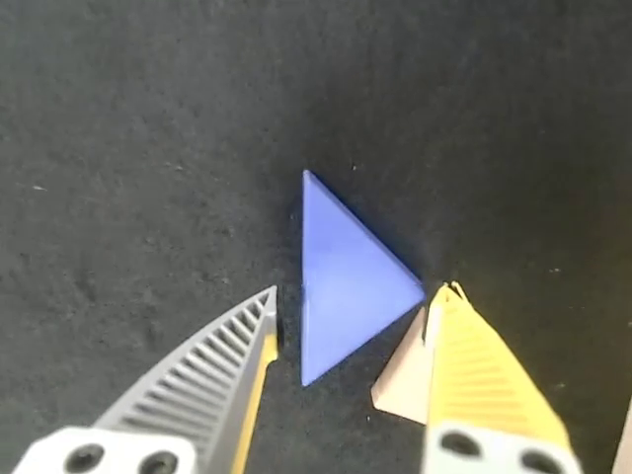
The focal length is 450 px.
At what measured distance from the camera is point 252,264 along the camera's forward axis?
12.1cm

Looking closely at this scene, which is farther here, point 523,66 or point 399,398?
point 399,398

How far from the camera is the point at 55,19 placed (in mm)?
98

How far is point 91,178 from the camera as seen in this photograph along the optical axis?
4.44 inches

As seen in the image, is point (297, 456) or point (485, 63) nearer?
point (485, 63)

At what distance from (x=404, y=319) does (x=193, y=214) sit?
6.6 centimetres

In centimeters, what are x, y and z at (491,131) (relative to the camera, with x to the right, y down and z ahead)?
(4.4, -2.3, 10.6)

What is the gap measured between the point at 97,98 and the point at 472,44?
0.086 metres

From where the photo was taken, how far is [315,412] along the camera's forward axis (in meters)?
0.142

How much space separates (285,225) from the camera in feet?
0.382

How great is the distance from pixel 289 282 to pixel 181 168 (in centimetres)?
4.2

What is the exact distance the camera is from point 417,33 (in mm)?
97

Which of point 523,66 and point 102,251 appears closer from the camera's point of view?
point 523,66

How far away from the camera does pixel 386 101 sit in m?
0.103

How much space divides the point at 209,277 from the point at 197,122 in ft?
0.138

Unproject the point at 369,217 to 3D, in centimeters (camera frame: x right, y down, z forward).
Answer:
(1.7, -0.4, 11.6)

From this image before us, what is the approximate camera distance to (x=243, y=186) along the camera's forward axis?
4.43 inches
